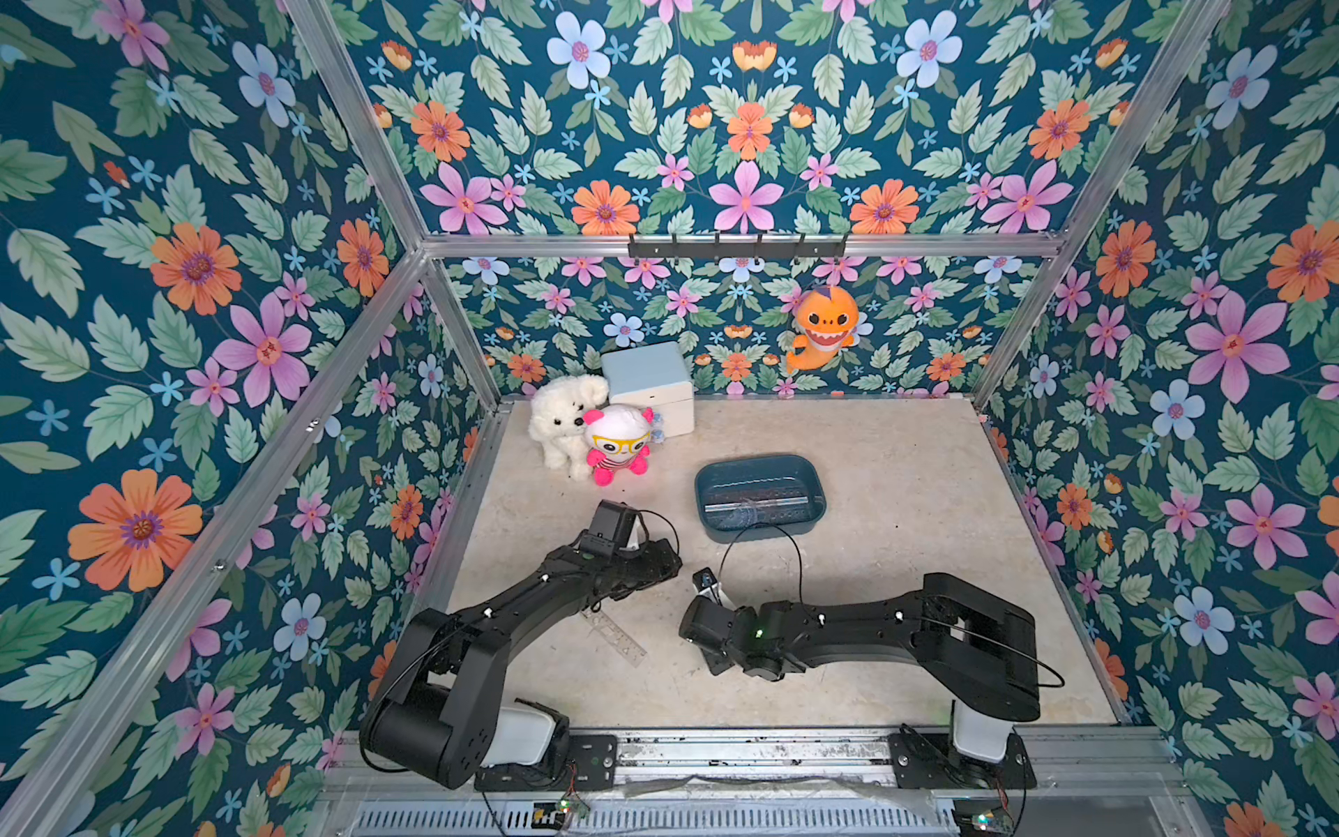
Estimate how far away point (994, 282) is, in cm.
103.5
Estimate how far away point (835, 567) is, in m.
0.951
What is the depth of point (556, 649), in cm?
86.2
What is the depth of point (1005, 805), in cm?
70.8
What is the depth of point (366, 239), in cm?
83.8
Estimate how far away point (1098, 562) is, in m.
0.906
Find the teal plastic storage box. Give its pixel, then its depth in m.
(743, 498), 1.041 m
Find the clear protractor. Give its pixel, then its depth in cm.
(749, 518), 100.7 cm
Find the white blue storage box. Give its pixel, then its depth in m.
(656, 378), 1.045 m
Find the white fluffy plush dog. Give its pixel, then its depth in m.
(560, 406), 0.950 m
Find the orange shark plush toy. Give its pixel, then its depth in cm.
(827, 316), 98.3 cm
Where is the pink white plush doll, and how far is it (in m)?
(621, 434), 0.957 m
